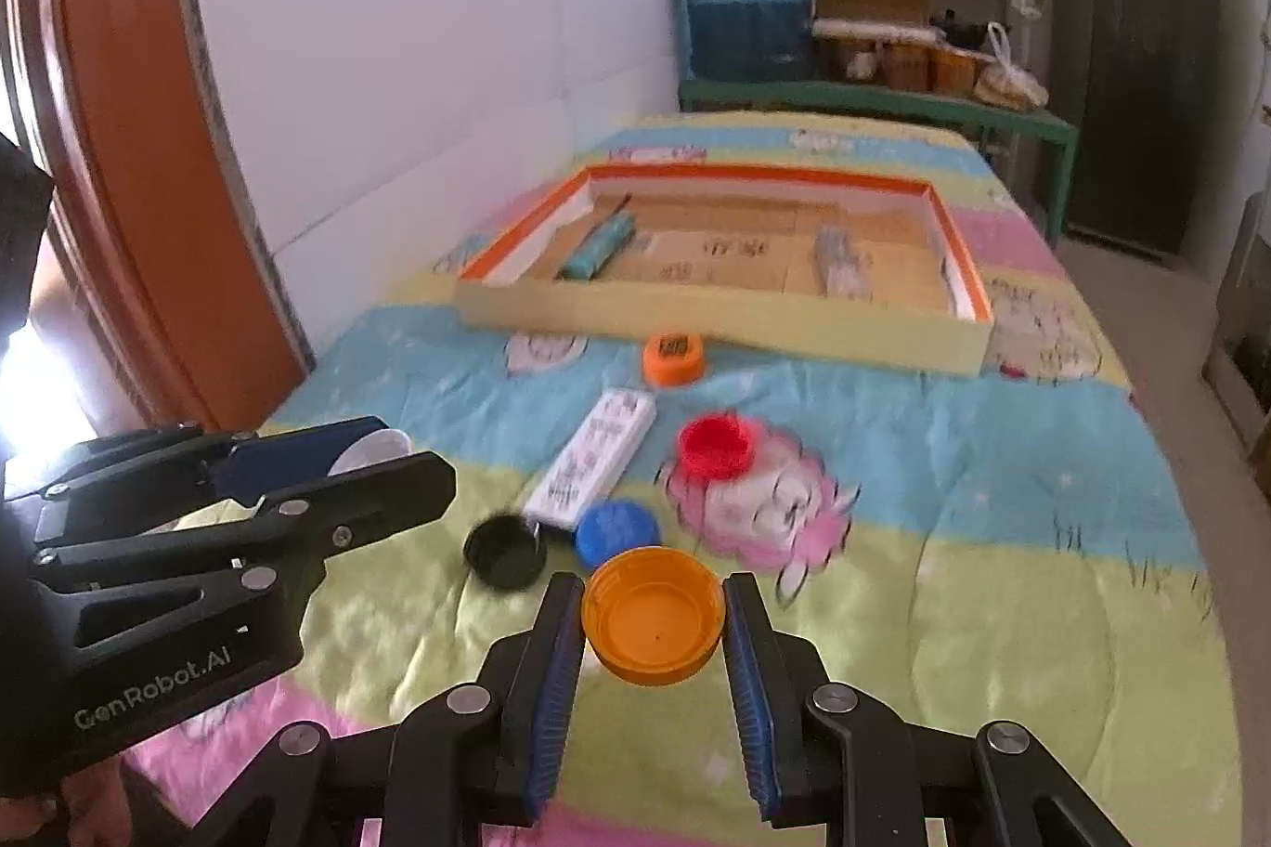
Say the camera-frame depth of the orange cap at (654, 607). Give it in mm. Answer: about 113mm
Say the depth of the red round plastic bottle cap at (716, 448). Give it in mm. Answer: about 240mm
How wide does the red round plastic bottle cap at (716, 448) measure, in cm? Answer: about 3.2cm
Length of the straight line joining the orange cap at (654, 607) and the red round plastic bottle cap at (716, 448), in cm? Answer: about 13.3cm
